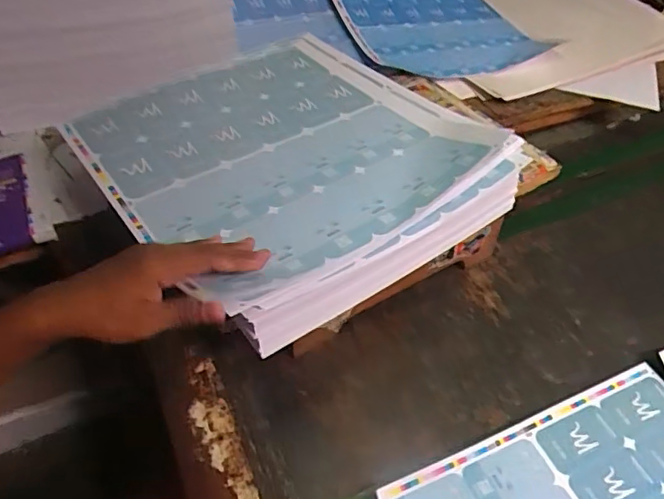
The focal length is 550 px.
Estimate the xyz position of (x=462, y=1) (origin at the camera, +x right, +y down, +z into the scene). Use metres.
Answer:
(0.273, -0.519, 1.148)

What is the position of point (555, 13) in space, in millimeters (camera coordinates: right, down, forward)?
(610, -643, 1498)

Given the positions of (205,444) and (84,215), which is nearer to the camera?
(205,444)

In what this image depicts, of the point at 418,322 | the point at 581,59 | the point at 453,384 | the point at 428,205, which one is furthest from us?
the point at 581,59

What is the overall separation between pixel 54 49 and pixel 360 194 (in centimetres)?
56.0

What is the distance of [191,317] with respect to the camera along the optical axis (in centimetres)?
42.9

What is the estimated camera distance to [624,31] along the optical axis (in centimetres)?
105.4

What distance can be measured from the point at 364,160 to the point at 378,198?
73 millimetres

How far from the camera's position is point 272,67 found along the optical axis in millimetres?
778

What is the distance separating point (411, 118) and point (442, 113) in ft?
0.133

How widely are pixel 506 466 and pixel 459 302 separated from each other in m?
0.227

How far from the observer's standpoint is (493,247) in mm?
805

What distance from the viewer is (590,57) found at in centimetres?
96.8

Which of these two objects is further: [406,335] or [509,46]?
[509,46]

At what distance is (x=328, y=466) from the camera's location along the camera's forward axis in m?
0.585

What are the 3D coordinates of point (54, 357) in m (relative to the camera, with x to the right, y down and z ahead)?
(-0.602, 0.234, 1.189)

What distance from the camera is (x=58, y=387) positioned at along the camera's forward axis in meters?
1.207

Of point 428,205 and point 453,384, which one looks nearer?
point 428,205

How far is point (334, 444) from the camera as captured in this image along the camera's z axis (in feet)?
1.989

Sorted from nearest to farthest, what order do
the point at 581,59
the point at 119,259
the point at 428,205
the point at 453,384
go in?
the point at 119,259 → the point at 428,205 → the point at 453,384 → the point at 581,59

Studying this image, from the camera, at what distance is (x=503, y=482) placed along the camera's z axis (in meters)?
0.585

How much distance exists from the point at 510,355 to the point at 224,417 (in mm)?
358

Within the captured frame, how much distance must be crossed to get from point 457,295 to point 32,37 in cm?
71.4
